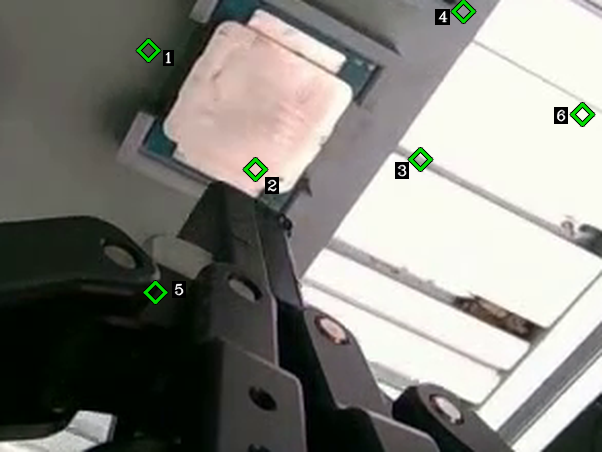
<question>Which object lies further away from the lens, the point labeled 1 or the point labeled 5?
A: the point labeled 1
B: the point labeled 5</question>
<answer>A</answer>
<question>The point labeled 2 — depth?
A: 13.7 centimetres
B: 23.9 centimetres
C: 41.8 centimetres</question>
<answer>B</answer>
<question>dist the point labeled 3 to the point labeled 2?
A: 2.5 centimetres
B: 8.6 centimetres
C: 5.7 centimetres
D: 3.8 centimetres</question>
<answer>C</answer>
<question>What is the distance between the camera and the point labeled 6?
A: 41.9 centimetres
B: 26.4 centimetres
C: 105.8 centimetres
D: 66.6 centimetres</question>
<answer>B</answer>
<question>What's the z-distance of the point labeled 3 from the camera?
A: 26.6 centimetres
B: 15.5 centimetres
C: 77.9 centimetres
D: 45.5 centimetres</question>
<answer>A</answer>
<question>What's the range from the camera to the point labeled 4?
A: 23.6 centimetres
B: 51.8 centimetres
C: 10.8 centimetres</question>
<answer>A</answer>
